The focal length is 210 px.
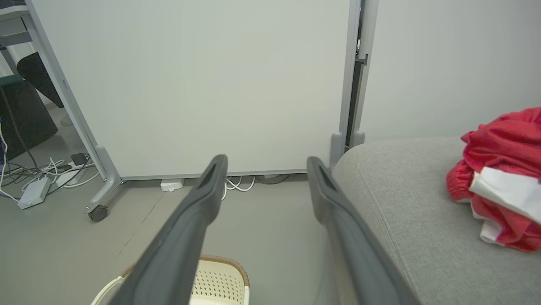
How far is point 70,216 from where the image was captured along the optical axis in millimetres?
830

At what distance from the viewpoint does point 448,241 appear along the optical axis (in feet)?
0.761

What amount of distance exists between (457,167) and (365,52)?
0.477 meters

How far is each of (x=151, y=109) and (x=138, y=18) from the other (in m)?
0.287

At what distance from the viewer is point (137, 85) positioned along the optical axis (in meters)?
0.699

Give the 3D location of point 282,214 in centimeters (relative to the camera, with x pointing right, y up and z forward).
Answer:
(4.9, -23.1, 75.4)

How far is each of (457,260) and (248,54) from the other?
0.655 metres

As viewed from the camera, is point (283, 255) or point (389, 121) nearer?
point (283, 255)

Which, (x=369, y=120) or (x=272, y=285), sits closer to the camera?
(x=272, y=285)

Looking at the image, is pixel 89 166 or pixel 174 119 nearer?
pixel 174 119

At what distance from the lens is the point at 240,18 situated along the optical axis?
588 millimetres

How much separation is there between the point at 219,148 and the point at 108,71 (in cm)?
45.4

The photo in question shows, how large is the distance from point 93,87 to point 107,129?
165 mm

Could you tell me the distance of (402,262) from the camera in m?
0.238

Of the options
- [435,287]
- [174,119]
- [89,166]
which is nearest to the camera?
[435,287]

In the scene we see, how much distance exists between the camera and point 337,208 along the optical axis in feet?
0.256

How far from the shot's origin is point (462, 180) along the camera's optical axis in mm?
263

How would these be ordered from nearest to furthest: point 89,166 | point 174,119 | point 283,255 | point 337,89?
point 283,255, point 337,89, point 174,119, point 89,166

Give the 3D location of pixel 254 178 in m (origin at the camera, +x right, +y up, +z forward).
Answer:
(-0.066, -0.121, 0.931)

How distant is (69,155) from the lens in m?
1.306

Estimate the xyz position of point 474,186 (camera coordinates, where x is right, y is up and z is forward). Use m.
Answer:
(0.233, -0.040, 0.222)

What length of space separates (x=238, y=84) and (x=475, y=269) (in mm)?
676

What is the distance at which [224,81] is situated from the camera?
0.683 m
